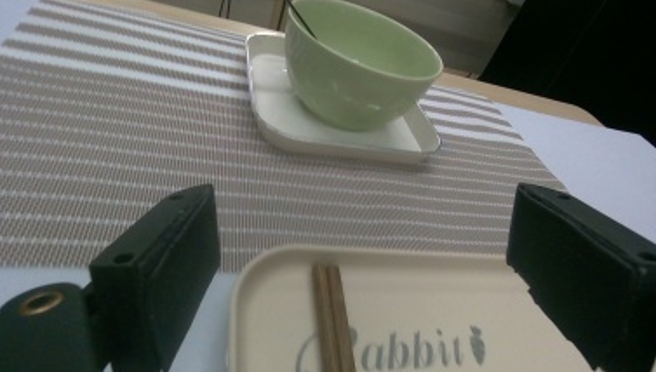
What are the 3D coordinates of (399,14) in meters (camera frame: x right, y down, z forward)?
(0.296, -0.713, 1.554)

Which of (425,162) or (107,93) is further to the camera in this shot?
(425,162)

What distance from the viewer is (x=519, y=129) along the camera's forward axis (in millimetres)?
418

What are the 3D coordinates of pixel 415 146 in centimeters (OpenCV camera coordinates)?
(7.1, -3.2, 30.9)

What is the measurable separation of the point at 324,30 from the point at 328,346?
24.6cm

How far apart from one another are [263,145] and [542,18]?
1.323m

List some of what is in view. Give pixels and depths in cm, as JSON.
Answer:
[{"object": "chopsticks", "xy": [333, 318], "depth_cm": 17.4}, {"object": "tray", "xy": [444, 303], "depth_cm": 20.6}]

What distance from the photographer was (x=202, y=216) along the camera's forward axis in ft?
0.288

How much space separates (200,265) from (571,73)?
154.5 centimetres

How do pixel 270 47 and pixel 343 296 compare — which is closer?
pixel 343 296

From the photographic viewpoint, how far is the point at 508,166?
34.9 cm

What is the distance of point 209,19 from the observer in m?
0.417

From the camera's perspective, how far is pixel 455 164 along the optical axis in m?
0.320

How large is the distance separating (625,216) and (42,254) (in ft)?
1.454

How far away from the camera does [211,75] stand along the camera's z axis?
11.59 inches

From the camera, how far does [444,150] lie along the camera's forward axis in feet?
1.089

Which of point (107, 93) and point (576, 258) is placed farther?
point (107, 93)

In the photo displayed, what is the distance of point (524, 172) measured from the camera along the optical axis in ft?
1.147
